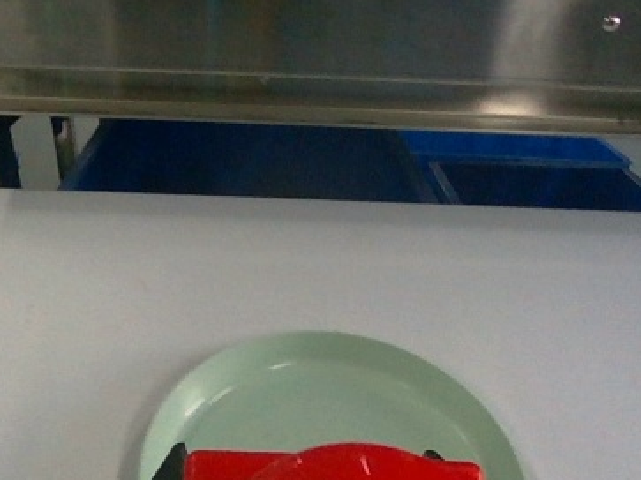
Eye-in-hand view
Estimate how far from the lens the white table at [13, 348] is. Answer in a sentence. Relative to the camera, the white table at [13, 348] sits at a depth of 39.0 centimetres.
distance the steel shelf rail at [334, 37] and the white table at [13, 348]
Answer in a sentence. The distance of the steel shelf rail at [334, 37] from the white table at [13, 348] is about 25.8 centimetres.
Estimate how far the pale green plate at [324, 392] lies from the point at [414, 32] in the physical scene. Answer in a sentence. Taking depth into account, the point at [414, 32] and the pale green plate at [324, 392] are 21.1 centimetres apart.
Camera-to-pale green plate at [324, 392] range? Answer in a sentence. The pale green plate at [324, 392] appears at a camera distance of 38.8 centimetres.
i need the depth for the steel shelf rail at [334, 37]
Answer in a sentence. Seen from the camera, the steel shelf rail at [334, 37] lies at a depth of 41.9 centimetres.
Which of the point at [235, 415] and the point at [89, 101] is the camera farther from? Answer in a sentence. Of the point at [235, 415] and the point at [89, 101], the one with the larger depth is the point at [89, 101].
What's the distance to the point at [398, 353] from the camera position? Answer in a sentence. The depth at the point at [398, 353] is 40.5 centimetres.
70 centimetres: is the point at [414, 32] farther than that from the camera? No
